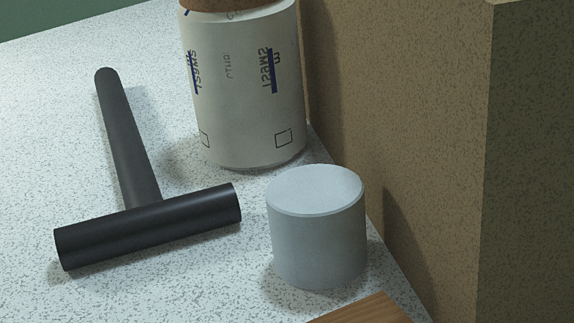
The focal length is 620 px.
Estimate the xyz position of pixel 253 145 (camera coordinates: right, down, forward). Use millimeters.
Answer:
(-24, -12, 451)

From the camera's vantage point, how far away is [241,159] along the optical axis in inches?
17.99

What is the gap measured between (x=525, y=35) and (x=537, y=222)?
0.255ft

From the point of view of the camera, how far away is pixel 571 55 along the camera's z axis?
0.210 m

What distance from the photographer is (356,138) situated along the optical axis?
15.37 inches

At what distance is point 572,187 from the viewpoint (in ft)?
0.776

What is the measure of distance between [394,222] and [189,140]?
0.770 feet

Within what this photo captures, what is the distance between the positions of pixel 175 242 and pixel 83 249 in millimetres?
56

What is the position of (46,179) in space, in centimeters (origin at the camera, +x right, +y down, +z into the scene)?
(-18.6, 1.4, 48.9)

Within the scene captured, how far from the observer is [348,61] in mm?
372

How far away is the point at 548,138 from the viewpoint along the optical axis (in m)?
0.223

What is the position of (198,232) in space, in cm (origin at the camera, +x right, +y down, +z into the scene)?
(-5.6, 4.5, 39.4)

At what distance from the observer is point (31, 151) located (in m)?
0.537

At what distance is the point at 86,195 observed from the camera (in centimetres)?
46.1

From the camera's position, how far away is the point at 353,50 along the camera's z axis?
0.357 m

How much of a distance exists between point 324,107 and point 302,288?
16.2 centimetres
